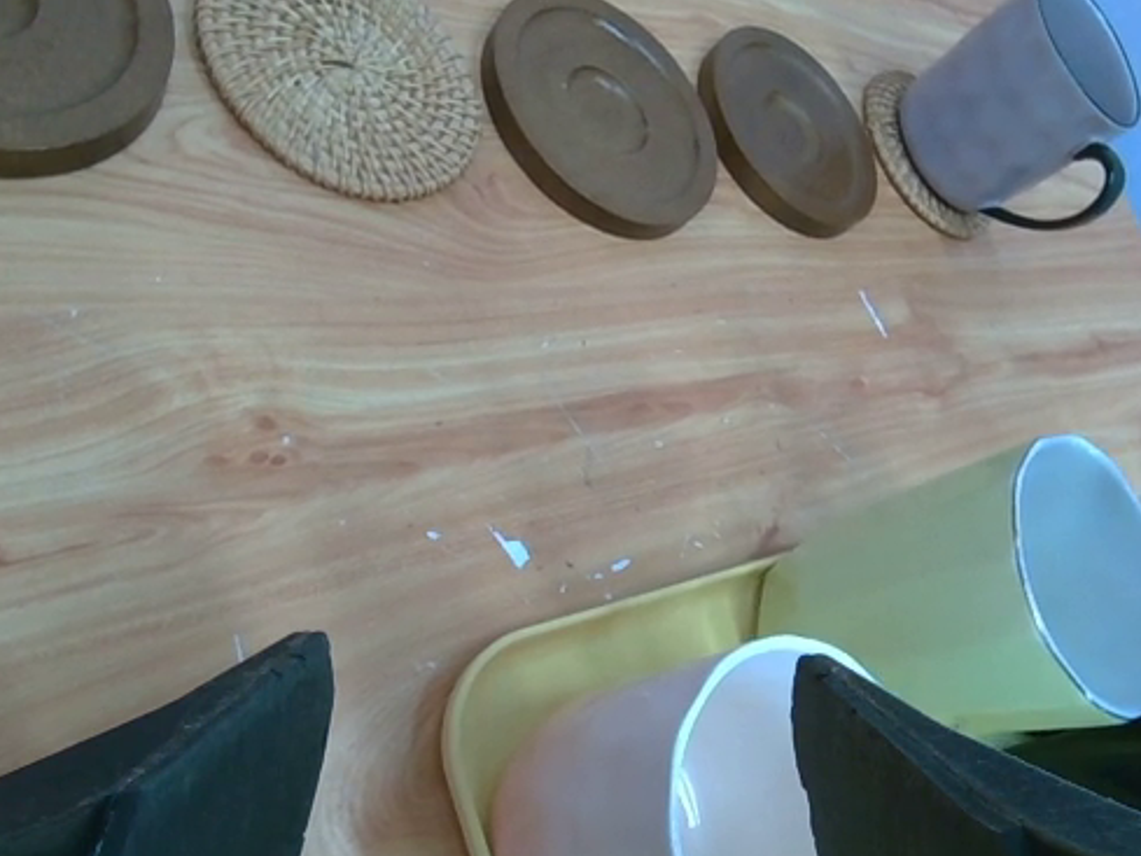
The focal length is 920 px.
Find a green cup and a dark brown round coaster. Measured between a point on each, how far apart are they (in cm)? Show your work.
Green cup: pixel (1002, 593), depth ≈ 24.9 cm
Dark brown round coaster: pixel (794, 145), depth ≈ 43.4 cm
Gap in the image plane ≈ 20.6 cm
Depth gap = 43.4 - 24.9 = 18.5 cm
Total distance = sqrt(gap in the image plane^2 + depth gap^2) = sqrt(20.6^2 + 18.5^2) = 27.7 cm
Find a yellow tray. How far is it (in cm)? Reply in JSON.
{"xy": [556, 663], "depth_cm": 28.6}
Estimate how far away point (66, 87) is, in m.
0.246
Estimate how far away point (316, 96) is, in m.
0.295
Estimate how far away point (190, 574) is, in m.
0.237
